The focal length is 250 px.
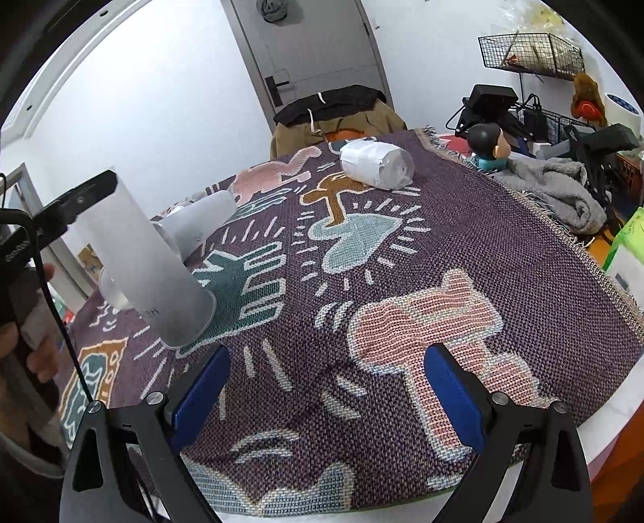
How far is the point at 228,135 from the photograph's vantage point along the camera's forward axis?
4.780ft

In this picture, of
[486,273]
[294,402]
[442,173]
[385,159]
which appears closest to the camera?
[294,402]

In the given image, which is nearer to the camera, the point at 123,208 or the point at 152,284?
the point at 123,208

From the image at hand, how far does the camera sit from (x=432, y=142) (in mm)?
441

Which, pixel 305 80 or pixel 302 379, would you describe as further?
pixel 305 80

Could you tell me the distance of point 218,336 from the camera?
8.56 inches

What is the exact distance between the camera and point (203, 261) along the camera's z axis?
1.126ft

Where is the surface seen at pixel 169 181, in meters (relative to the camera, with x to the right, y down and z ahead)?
(-1.232, -0.755, 1.571)

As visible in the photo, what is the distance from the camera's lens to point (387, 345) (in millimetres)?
165

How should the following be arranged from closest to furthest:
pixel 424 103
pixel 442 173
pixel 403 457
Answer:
1. pixel 403 457
2. pixel 442 173
3. pixel 424 103

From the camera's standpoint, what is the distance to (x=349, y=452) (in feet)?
0.393

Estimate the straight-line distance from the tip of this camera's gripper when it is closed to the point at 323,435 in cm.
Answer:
6.2

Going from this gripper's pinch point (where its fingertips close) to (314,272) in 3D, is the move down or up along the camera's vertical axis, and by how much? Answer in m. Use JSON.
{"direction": "up", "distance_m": 0.040}

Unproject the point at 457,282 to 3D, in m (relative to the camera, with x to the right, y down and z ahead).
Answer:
(0.105, 0.004, 0.179)

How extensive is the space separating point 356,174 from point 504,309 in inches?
11.02

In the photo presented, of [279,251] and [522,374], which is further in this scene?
[279,251]

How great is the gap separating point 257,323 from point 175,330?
0.091 metres

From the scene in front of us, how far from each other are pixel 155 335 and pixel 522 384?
0.366 m

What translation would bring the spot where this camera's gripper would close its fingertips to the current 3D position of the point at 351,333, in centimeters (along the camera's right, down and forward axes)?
(1.8, 0.4, 4.6)

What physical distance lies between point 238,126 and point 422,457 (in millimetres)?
1876

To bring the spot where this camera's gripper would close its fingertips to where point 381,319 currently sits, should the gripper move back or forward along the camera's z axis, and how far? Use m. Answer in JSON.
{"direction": "forward", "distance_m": 0.050}

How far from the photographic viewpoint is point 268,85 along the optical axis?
1266 mm

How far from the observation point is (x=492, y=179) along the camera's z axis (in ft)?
0.825

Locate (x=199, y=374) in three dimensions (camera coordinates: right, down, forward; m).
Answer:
(-0.050, 0.038, 0.083)

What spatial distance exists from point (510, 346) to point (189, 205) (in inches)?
18.23

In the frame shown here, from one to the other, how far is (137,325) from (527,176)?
0.584 metres

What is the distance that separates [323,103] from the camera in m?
0.903
